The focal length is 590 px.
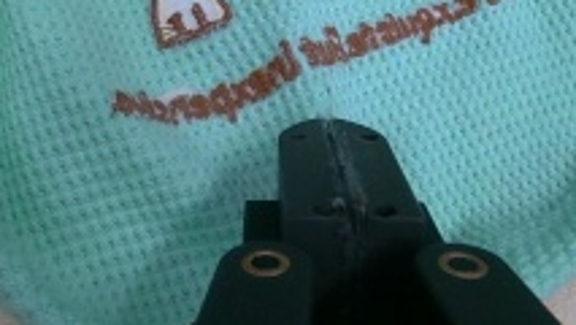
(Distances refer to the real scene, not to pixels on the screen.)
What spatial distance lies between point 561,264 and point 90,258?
80 millimetres

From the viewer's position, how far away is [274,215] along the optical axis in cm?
8.6

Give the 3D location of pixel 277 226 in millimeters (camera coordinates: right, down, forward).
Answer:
(-2, 9, 83)

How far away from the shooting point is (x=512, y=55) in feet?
0.413

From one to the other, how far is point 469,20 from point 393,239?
6.7cm

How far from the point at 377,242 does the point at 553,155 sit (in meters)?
0.066

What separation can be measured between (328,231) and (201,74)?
0.036 metres

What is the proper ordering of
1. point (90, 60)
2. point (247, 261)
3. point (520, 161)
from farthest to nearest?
point (520, 161), point (90, 60), point (247, 261)

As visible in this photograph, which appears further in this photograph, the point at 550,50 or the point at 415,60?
the point at 550,50

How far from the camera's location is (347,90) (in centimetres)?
9.9

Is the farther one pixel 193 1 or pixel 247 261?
pixel 193 1

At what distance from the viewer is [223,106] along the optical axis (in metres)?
0.096

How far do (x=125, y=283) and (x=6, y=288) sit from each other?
0.056 feet

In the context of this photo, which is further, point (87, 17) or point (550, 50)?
point (550, 50)

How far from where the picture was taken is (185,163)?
3.65 inches

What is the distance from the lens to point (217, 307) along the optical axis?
0.064 metres

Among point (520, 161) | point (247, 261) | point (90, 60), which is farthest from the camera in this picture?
point (520, 161)

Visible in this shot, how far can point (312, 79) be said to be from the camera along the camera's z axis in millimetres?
98

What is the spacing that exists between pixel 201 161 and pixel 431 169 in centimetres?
3.9

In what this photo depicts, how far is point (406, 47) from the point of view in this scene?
0.103 metres

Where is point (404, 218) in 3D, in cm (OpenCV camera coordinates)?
(1.5, 0.7, 7.6)

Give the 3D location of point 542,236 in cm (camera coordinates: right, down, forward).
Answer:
(4.4, 1.3, 10.4)

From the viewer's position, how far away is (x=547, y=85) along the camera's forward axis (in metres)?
0.127
